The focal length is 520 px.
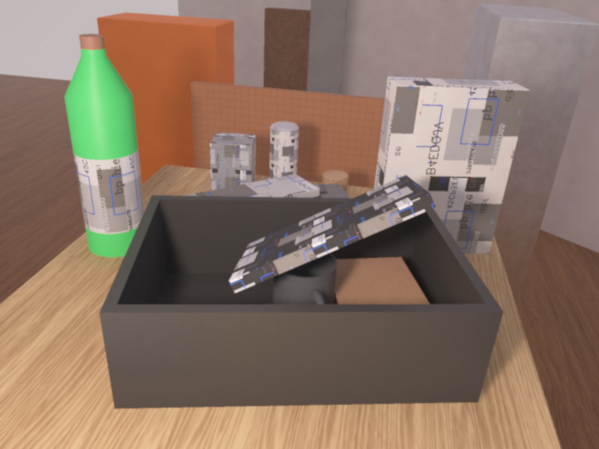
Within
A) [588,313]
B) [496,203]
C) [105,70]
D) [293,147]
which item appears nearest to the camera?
[105,70]

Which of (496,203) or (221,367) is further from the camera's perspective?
(496,203)

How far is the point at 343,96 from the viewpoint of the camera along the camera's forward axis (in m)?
1.190

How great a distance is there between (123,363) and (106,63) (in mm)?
403

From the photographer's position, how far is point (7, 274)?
90.85 inches

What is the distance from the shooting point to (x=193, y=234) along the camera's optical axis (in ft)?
2.361

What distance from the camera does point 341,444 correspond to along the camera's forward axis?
0.501 metres

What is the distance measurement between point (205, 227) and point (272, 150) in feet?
1.012

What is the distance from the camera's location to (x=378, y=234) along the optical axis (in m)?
0.739

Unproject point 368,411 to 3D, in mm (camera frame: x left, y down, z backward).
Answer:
(-72, 194, -540)

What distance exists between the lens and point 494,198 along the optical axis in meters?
0.799

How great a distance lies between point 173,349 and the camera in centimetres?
49.7

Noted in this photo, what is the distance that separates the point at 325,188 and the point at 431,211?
25.6 cm

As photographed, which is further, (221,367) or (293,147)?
(293,147)

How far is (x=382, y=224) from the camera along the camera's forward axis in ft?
1.655

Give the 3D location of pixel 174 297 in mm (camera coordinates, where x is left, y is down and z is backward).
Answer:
(167, 98, -695)

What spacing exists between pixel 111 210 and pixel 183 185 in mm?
292

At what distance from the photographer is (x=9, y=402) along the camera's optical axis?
1.730 feet

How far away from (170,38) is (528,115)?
1265 mm

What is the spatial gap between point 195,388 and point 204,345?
0.186ft

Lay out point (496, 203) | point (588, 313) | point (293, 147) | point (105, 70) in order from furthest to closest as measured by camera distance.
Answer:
point (588, 313), point (293, 147), point (496, 203), point (105, 70)

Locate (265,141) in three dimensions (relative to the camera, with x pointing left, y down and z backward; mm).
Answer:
(83, -204, -1273)
